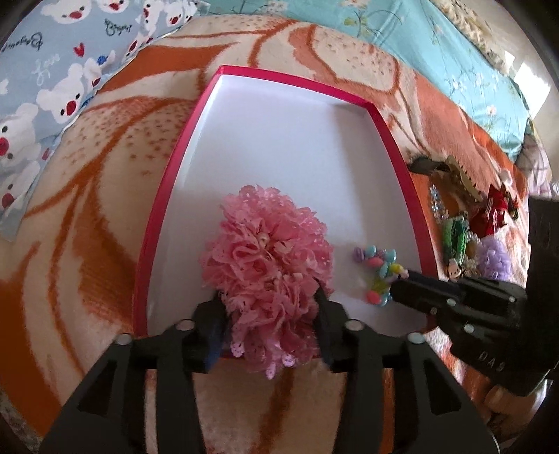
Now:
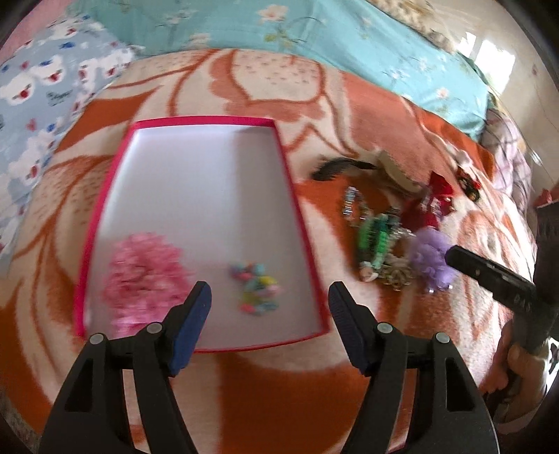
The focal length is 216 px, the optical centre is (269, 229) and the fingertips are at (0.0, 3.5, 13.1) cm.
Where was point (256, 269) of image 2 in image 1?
[384, 254]
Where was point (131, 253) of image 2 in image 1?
[252, 213]
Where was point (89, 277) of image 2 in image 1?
[159, 246]
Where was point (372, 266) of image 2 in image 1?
[458, 264]
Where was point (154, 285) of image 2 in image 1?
[295, 260]
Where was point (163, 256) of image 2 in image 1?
[301, 223]
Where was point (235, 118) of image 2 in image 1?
[332, 89]
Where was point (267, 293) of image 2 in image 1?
[397, 281]
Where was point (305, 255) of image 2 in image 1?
[421, 244]
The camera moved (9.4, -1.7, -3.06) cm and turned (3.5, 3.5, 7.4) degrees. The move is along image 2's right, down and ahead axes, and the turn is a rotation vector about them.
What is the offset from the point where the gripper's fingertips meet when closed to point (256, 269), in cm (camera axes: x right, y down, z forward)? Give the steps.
Same point in image 1: (384, 254)
Lens distortion: too large to triangulate
Depth by eye ≈ 17.9 cm
Right of the camera = (x − centre x) × depth / focal length = (256 − 269) × 17.9 / 216 = -1.1 cm
Down from the camera = (y − centre y) × depth / focal length = (269 − 229) × 17.9 / 216 = 3.3 cm
Offset = (right, down, depth) − fingertips = (-1.1, 3.3, 17.9) − (0.0, 3.5, 13.1) = (-1.1, -0.2, 4.8) cm
Would closing now pinch that exact spot? no
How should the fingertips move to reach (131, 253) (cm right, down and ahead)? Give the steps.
Same point in image 1: (252, 213)
Lens distortion: too large to triangulate
Depth by eye ≈ 14.4 cm
Right of the camera ≈ -10.9 cm
Down from the camera ≈ 1.9 cm
Offset = (right, down, depth) − fingertips = (-10.9, 1.9, 14.4) − (0.0, 3.5, 13.1) = (-10.9, -1.6, 1.3) cm
Would closing now pinch that exact spot? no
